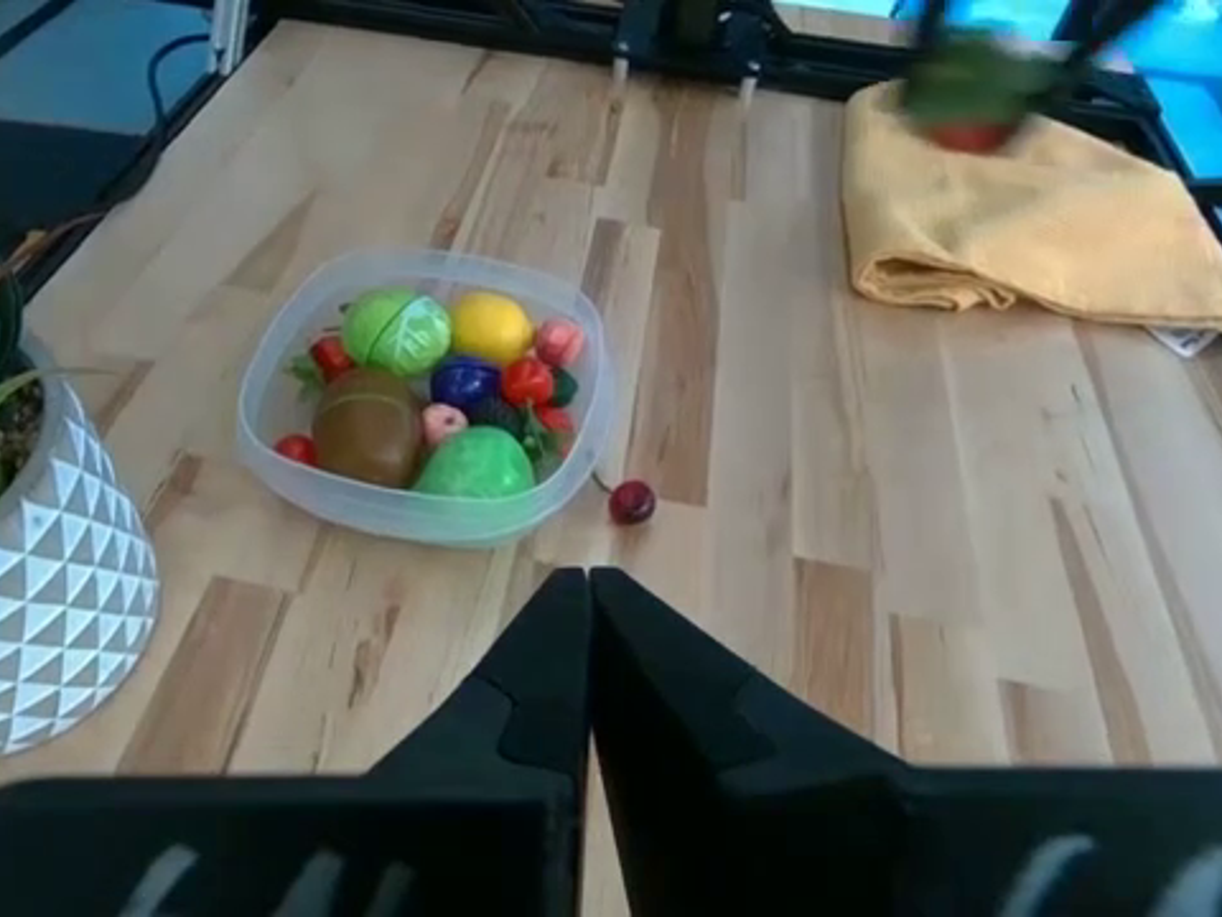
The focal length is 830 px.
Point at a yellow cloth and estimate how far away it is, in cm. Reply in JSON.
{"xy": [1057, 225], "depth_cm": 51.9}
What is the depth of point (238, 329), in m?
0.47
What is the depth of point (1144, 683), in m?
0.36
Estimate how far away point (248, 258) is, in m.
0.51
